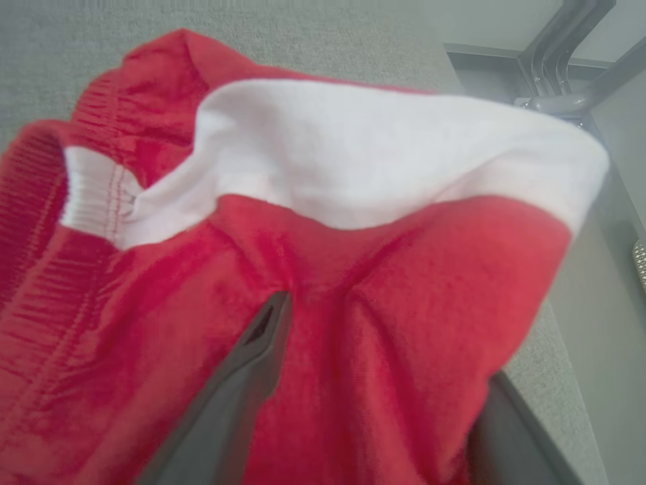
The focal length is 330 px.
Of the pair pixel (65, 36) and pixel (279, 29), the one farther out is pixel (279, 29).
The estimated distance from pixel (89, 62) to pixel (85, 34) is 0.016 m.
Pixel (344, 25) lies at roughly 0.182 m from the camera.
Given pixel (85, 34) and pixel (251, 29), the farther one from the lens is pixel (251, 29).
